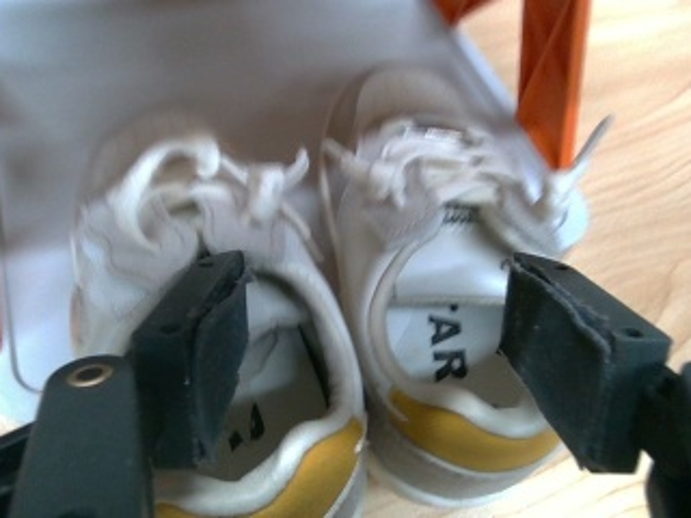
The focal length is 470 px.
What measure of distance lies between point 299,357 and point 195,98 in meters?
0.156

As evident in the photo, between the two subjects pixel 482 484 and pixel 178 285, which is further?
pixel 482 484

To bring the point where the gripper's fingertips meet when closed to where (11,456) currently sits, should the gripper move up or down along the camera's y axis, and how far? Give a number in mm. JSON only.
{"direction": "down", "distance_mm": 19}

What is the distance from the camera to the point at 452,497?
0.123 meters

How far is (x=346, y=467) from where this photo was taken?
9.0cm

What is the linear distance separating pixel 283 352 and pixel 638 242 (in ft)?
0.627

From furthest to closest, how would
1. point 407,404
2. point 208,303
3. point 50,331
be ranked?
point 50,331 > point 407,404 > point 208,303

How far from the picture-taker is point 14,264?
0.169 m

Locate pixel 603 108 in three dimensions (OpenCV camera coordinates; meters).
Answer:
(0.140, -0.081, 0.257)

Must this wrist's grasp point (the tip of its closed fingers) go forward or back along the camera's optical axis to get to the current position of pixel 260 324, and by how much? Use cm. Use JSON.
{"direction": "back", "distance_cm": 1.8}

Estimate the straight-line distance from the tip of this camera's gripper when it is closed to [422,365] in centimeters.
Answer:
2.4

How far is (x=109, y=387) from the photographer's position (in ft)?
0.196

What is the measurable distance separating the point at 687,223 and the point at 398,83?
0.154 m

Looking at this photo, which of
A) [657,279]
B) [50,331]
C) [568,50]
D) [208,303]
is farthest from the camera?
[657,279]

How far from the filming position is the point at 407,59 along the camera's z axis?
24.3 cm

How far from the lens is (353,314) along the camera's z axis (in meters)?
0.120

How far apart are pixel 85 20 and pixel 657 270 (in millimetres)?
297

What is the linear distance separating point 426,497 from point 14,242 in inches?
6.68

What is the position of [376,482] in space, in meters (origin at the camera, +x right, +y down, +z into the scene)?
(0.010, 0.076, 0.159)

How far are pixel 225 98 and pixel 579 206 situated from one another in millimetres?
168

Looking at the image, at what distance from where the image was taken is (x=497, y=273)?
4.33 inches

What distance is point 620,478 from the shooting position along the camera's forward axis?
0.170m

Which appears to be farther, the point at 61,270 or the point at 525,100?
the point at 525,100

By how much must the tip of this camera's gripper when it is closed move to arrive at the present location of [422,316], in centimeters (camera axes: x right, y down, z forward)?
(1.3, 0.6, 0.1)

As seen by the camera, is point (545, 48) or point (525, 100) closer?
point (545, 48)

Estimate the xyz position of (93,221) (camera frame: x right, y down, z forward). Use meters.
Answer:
(-0.051, -0.008, 0.094)

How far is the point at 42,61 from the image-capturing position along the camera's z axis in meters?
0.212
